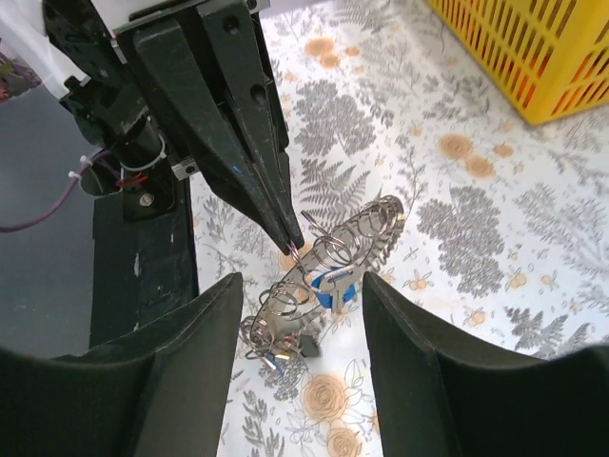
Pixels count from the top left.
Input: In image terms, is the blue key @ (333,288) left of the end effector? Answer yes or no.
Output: no
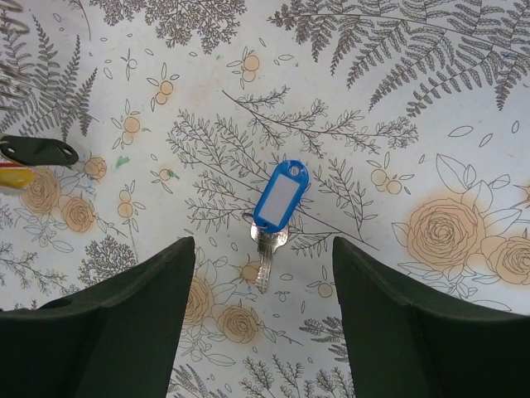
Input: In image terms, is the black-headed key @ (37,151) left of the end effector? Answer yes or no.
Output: yes
